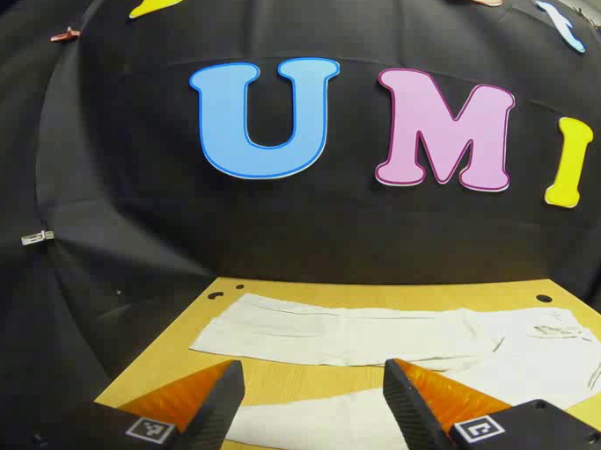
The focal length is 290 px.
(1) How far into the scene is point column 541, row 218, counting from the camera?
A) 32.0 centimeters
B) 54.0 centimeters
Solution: B
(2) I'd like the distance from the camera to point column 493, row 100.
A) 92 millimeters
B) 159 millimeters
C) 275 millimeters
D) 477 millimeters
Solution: D
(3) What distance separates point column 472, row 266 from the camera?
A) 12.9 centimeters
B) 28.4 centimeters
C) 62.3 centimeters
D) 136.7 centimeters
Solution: C
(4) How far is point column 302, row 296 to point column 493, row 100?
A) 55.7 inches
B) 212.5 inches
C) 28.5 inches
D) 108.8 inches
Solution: C
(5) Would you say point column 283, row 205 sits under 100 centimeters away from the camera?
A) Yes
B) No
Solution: A
